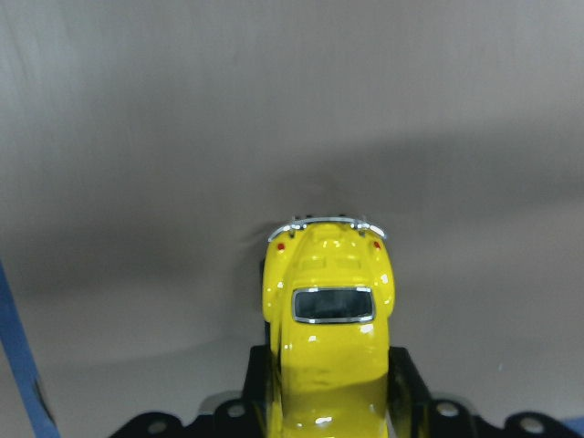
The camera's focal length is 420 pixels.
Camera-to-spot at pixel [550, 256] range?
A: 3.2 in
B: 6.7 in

B: 6.7 in

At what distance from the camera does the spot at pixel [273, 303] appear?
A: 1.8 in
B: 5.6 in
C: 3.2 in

B: 5.6 in

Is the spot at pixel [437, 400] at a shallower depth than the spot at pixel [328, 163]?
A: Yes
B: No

A: Yes

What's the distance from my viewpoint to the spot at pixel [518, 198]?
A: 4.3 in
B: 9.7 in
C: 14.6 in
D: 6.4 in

D: 6.4 in

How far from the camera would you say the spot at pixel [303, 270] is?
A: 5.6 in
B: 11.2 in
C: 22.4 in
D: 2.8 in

A: 5.6 in

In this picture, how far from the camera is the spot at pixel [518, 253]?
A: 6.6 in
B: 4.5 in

A: 6.6 in

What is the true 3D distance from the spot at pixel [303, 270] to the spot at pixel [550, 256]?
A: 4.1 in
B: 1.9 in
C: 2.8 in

A: 4.1 in

